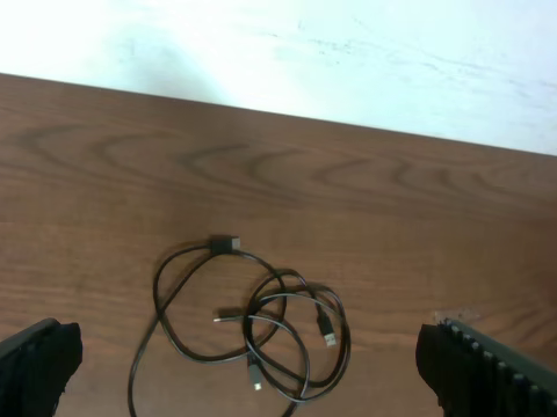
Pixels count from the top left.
What is the distance between the camera and the point at (460,387)?
A. 81 millimetres
B. 48 millimetres
A. 81 millimetres
How far off is the point at (487,200) from whoever took this picture?
A. 664 millimetres
B. 323 millimetres
A. 664 millimetres
Estimate how far from the lens the point at (489,34) is.
A. 115 millimetres
B. 56 millimetres
C. 487 millimetres
D. 237 millimetres
C. 487 millimetres
